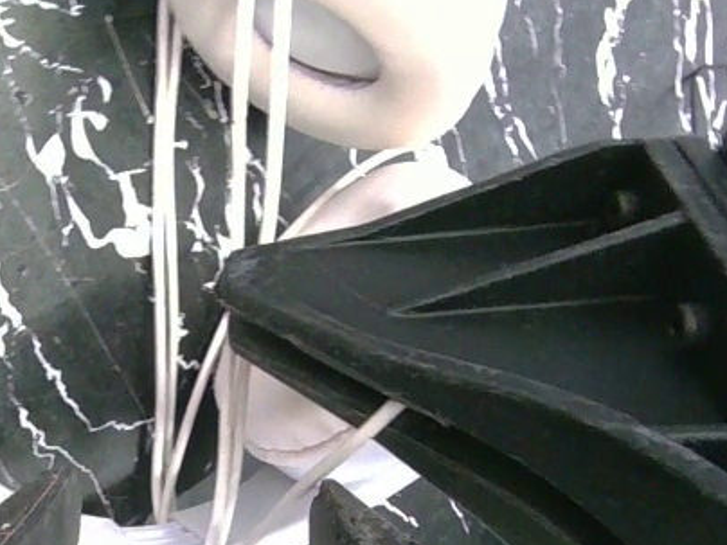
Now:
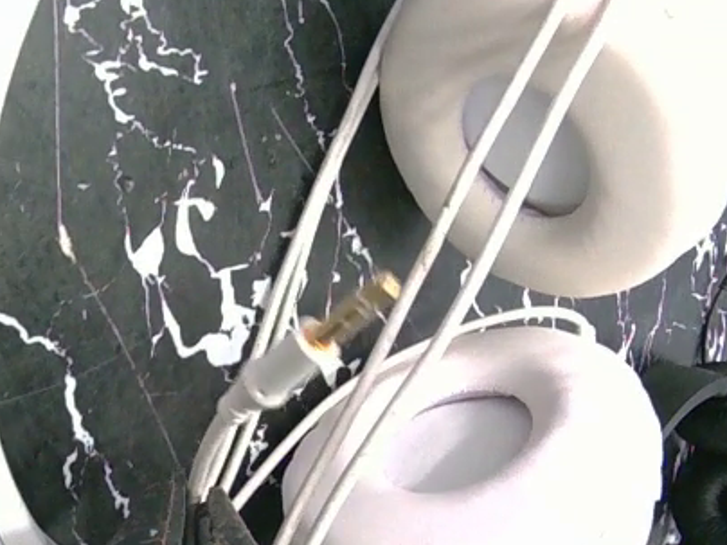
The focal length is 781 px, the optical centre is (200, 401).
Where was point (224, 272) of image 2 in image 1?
[122, 175]
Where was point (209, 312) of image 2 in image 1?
[113, 209]
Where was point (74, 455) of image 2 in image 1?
[4, 328]
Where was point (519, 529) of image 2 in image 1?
hidden
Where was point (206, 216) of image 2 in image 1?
[99, 127]
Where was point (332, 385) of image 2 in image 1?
hidden
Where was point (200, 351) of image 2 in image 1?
[109, 243]
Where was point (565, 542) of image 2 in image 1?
hidden
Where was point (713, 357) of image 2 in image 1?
hidden
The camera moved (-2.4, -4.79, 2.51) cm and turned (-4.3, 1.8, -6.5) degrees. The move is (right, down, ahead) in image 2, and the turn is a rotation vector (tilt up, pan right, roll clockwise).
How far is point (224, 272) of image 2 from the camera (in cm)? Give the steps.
Same point in image 1: (122, 175)
Lens distortion: small
With the camera's turn undone = (122, 175) rotated by (4.3, -1.8, 6.5) degrees = (125, 100)
Disparity in y = 100 - 272 = -172 px
Pixels from centre = 100 - 401 = -301 px
Depth = (focal length * move down - pixels from centre * move ahead) / disparity = (781 * (-4.79) - (-301) * 2.51) / (-172) = (-3740.99 - (-755.51)) / (-172) = -2985.48 / (-172) = 17.4 cm
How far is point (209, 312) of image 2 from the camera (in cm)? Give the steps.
Same point in image 1: (113, 209)
Lens distortion: small
With the camera's turn undone = (113, 209) rotated by (4.3, -1.8, 6.5) degrees = (112, 135)
Disparity in y = 135 - 312 = -177 px
Pixels from centre = 135 - 401 = -266 px
Depth = (focal length * move down - pixels from centre * move ahead) / disparity = (781 * (-4.79) - (-266) * 2.51) / (-177) = (-3740.99 - (-667.66)) / (-177) = -3073.33 / (-177) = 17.4 cm
